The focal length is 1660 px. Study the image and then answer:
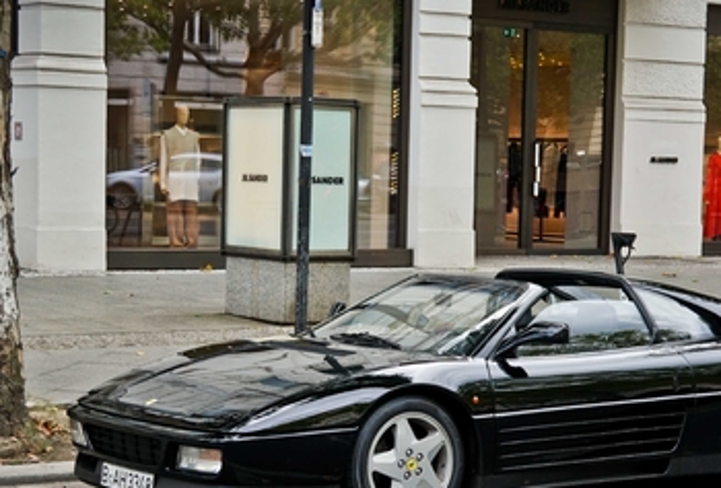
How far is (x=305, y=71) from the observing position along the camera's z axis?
1351cm

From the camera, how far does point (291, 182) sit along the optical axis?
51.6 ft

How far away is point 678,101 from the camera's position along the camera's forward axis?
25.4m

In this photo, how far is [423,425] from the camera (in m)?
8.08

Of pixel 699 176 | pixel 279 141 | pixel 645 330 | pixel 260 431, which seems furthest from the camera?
pixel 699 176

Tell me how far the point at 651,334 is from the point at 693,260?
16.5 meters

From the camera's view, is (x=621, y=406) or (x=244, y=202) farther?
(x=244, y=202)

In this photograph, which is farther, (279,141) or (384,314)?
(279,141)

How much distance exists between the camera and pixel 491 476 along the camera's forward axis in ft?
27.1

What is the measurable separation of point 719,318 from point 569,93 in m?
16.0

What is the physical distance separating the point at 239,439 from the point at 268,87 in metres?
14.6

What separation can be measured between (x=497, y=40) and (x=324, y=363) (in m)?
16.5

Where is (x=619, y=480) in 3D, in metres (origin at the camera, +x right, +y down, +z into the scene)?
(1.37, 1.25, 8.70)

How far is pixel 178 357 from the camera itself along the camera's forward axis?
896cm

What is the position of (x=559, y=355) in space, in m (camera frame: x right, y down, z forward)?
(1.04, 0.58, 8.61)

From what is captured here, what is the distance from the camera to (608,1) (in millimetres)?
25003

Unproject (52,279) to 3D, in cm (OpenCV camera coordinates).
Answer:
(-352, 41, 1924)

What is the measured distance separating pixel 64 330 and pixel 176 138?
6.38 m

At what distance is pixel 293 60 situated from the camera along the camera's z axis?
72.2 ft

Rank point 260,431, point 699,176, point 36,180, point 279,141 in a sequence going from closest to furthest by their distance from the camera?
point 260,431 < point 279,141 < point 36,180 < point 699,176

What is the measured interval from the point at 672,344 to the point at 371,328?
1.65 meters

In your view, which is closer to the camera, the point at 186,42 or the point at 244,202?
the point at 244,202

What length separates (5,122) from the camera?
390 inches
